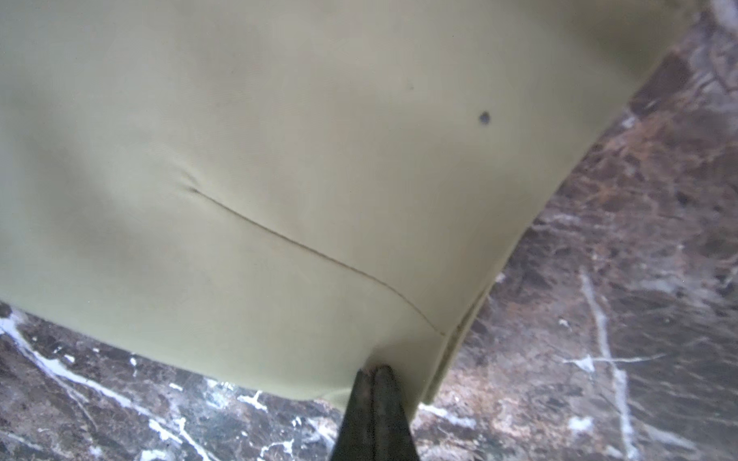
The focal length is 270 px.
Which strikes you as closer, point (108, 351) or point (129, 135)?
point (129, 135)

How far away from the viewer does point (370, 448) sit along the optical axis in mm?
63

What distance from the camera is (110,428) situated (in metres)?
0.156

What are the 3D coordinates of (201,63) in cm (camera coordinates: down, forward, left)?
(-4.5, 7.8, 4.8)

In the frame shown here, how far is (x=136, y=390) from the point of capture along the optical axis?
144 mm

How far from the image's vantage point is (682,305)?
90 mm

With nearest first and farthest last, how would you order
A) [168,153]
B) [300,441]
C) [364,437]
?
[364,437]
[168,153]
[300,441]

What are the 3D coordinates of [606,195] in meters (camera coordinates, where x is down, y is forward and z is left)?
(-0.011, 0.086, -0.077)

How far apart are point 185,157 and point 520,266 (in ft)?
0.378

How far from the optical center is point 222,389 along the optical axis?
13.4 cm

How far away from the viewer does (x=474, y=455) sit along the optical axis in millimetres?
120

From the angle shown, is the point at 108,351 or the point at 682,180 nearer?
the point at 682,180

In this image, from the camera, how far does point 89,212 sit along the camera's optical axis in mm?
96

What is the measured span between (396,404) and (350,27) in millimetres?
98

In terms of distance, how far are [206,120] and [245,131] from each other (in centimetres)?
1.2

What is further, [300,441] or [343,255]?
[300,441]

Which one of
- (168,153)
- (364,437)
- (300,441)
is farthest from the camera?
(300,441)

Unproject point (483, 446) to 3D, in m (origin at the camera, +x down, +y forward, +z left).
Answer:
(0.088, 0.118, -0.050)

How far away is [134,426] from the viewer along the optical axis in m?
0.152

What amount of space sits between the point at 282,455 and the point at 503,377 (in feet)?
0.376

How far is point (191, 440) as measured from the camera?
14.7 centimetres

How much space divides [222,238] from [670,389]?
169mm

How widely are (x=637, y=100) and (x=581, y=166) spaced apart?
0.86 inches
